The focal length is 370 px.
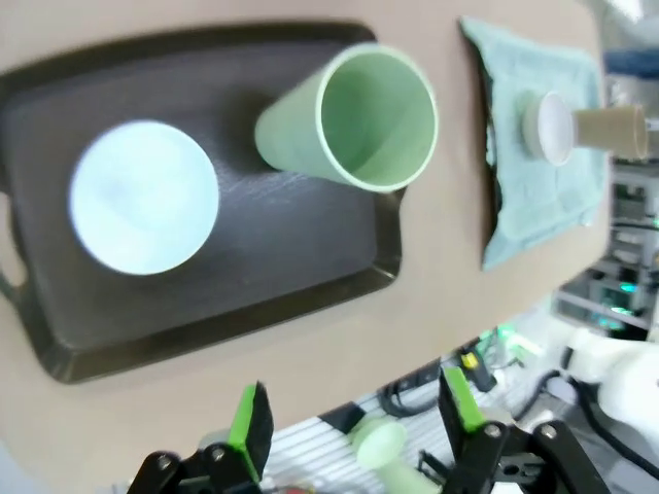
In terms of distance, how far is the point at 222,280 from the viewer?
0.357 metres

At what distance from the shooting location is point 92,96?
0.250 meters

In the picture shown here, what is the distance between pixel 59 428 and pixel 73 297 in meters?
0.151

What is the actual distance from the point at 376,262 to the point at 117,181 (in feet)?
1.007

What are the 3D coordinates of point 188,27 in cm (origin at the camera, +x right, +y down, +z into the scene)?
(-11.8, -20.2, 27.3)

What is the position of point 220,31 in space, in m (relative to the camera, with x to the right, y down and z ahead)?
(-0.092, -0.204, 0.290)

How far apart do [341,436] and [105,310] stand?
54.5cm

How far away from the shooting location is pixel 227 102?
31.6 cm

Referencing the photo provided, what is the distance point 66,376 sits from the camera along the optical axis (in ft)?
0.923

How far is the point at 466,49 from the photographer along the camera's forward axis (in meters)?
0.471

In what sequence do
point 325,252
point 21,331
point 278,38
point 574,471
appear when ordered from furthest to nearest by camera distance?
point 325,252 → point 278,38 → point 21,331 → point 574,471

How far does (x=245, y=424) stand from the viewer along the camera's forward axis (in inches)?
3.98

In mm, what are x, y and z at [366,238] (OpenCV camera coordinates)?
(52, -20, 444)

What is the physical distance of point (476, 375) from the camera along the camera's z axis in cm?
80.1

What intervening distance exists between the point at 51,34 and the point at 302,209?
304 millimetres

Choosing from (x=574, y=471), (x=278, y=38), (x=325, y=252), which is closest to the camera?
(x=574, y=471)

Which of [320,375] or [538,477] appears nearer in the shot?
[538,477]

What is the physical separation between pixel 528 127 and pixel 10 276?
2.132 ft

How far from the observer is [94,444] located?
312 millimetres

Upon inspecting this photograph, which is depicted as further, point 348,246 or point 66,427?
point 348,246

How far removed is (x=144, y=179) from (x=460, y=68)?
1.477 feet

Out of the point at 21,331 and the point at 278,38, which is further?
the point at 278,38

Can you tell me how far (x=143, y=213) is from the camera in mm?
269
